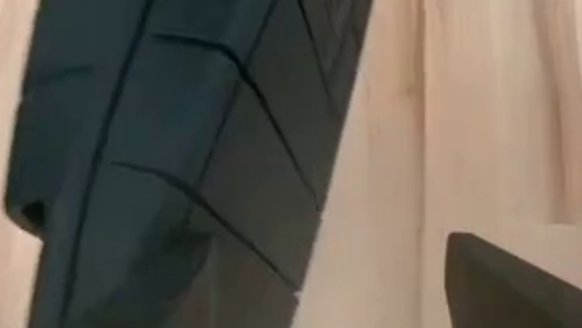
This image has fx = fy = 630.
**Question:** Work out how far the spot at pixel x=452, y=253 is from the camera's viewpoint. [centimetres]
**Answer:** 10.7cm.

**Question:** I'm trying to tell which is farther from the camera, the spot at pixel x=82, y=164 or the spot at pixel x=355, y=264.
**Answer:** The spot at pixel x=355, y=264.

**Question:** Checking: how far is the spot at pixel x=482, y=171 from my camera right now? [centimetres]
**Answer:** 36.2cm.

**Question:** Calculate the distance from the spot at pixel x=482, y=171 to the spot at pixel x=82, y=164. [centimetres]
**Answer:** 29.3cm.

